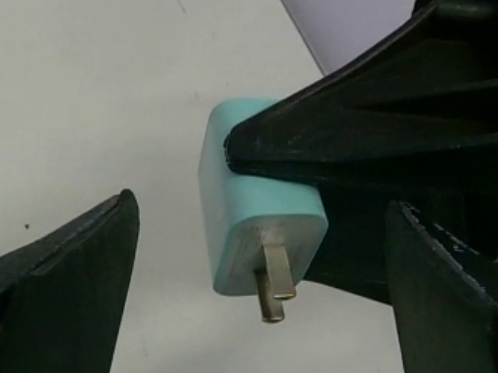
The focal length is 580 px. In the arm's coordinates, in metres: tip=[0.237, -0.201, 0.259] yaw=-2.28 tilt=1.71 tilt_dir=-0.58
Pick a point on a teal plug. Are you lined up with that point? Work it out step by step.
Teal plug: pixel (266, 223)
Going straight down, the gripper lands at: (260, 211)
Error right in the image ≈ 0.001 m
Error up in the image ≈ -0.004 m
Image right, in the arm's axes = (cos(yaw), sin(yaw)) = (cos(-2.28), sin(-2.28)) = (-0.651, -0.759)
Image up, in the arm's axes = (-sin(yaw), cos(yaw)) = (0.759, -0.651)
Move = error right × image right + error up × image up = 0.001 × (-0.651, -0.759) + (-0.004) × (0.759, -0.651) = (-0.004, 0.002) m
New position = tip + move = (0.237, -0.201) + (-0.004, 0.002) = (0.233, -0.199) m
Length of the move = √((-0.004)² + 0.002²) = 0.004 m
Lined up (within 0.02 m)? 0.004 < 0.02, so yes
